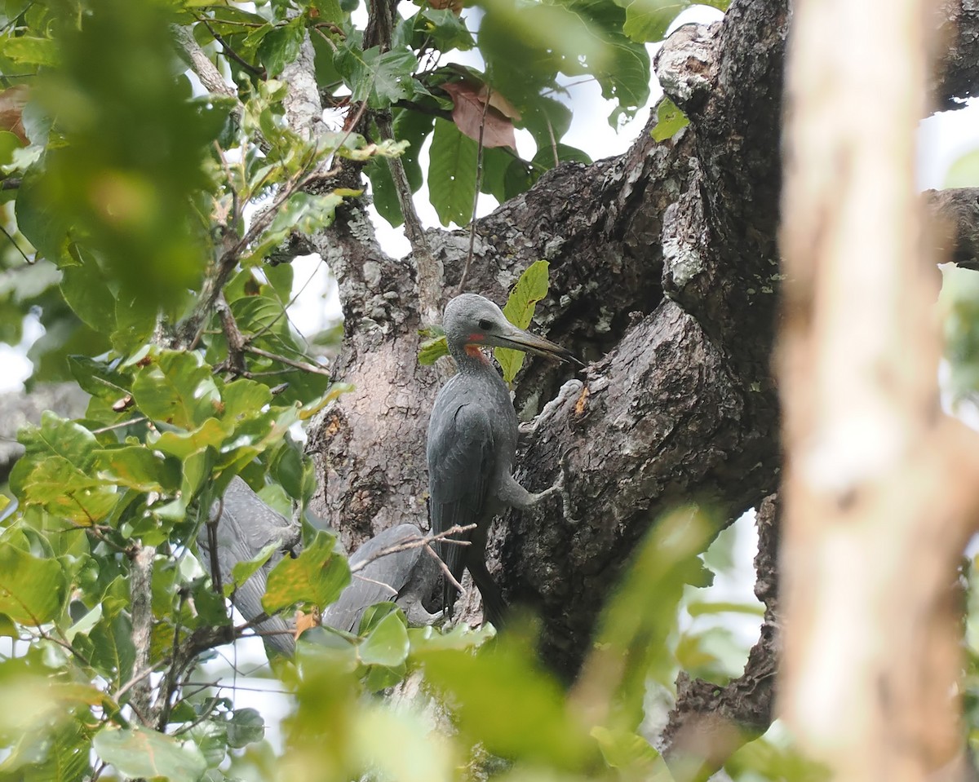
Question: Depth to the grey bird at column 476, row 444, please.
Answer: Roughly 99.8 cm.

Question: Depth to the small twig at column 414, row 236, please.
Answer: Roughly 102.0 cm.

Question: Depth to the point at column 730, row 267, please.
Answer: Roughly 78.3 cm.

